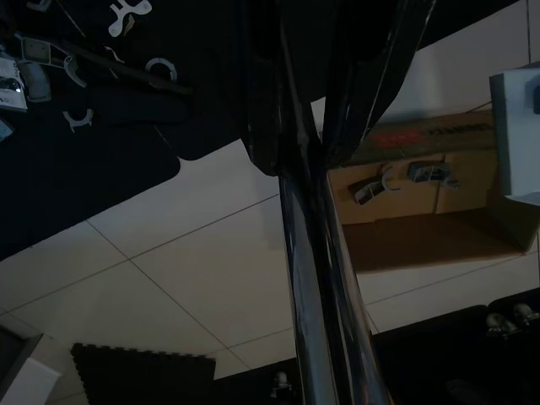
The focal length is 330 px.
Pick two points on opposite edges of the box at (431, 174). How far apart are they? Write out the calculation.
Real size ≈ 29.2 cm
Edge pixels: (425, 120), (443, 262)
Apparent size = √((443 - 425)² + (262 - 120)²) = 143 px
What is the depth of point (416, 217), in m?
0.788
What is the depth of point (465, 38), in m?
0.579
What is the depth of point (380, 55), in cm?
6.3
